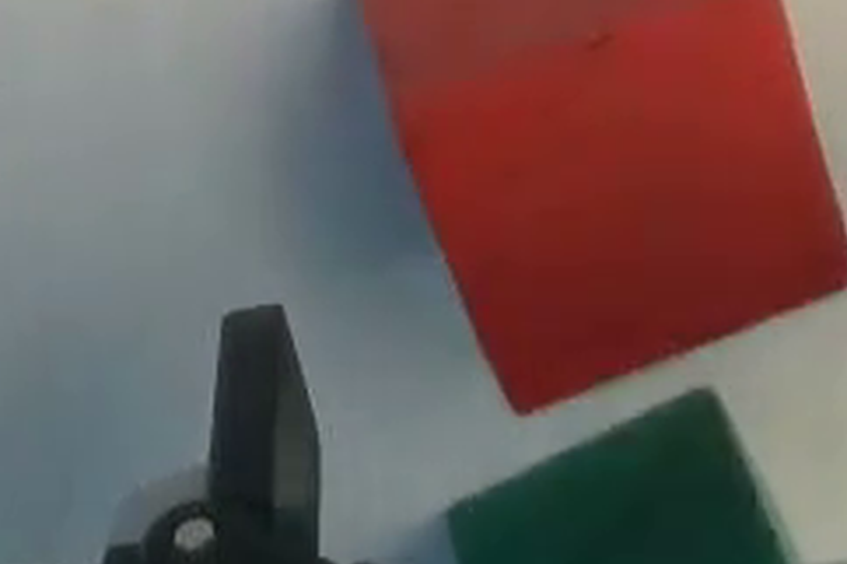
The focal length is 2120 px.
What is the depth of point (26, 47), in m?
0.30
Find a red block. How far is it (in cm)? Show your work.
Location: (603, 110)
Opposite edges: (417, 189), (793, 35)
Size in pixels = √((793 - 417)² + (189 - 35)²) = 406 px
Real size ≈ 4.8 cm
Depth = focal length × real size / size in pixels = 2120 × 4.8 / 406 = 25.1 cm
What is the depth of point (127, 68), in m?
0.30
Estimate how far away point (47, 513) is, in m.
0.35
